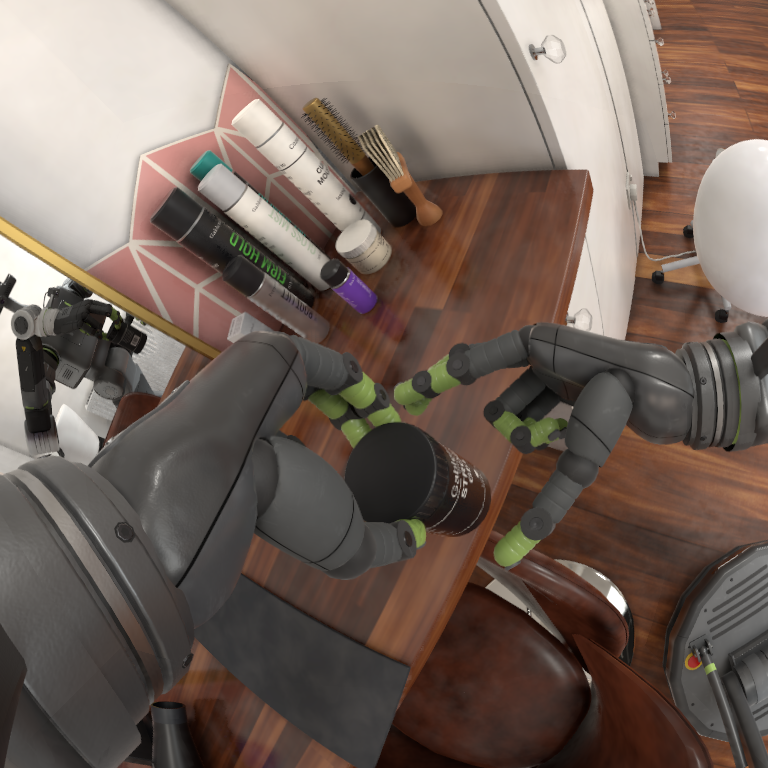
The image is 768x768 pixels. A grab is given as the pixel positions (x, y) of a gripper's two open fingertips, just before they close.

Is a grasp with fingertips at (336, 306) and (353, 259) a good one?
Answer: Yes

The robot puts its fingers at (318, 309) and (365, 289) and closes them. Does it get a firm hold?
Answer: No

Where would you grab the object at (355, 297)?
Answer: [[329, 298], [358, 266]]

